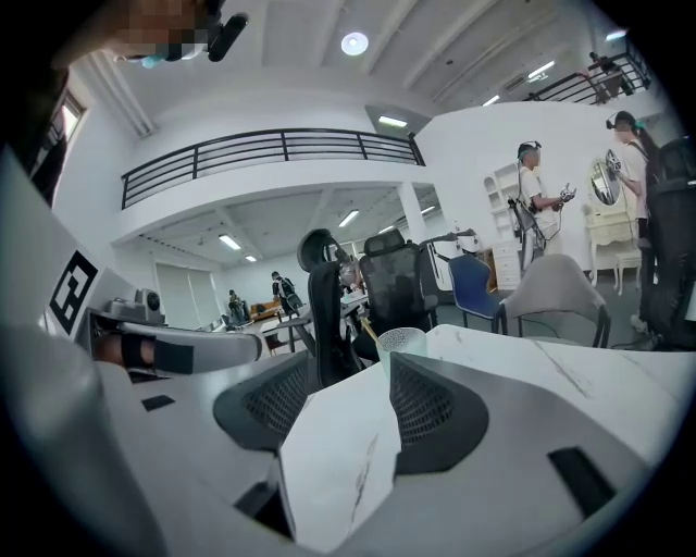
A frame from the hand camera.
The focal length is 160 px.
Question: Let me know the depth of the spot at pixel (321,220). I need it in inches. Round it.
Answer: 177 inches

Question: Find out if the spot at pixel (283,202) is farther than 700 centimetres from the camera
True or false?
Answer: false

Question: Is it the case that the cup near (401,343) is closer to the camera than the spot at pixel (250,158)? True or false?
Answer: true

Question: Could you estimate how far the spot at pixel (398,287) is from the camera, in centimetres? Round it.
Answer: 123 centimetres

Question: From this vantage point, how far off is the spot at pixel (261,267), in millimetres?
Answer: 5793 millimetres

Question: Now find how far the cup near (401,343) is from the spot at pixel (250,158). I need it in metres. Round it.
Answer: 3.11 metres

